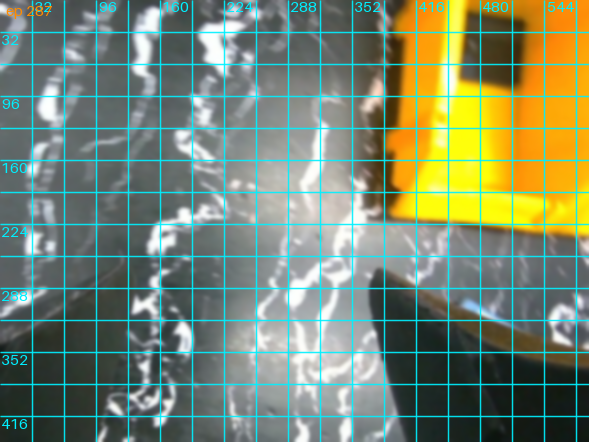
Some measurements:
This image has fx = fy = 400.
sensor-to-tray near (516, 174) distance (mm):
330
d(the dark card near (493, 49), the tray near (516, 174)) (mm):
100
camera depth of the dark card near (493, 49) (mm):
328
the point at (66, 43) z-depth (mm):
272
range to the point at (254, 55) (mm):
298
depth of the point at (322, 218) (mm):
304
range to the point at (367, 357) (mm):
308
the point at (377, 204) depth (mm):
313
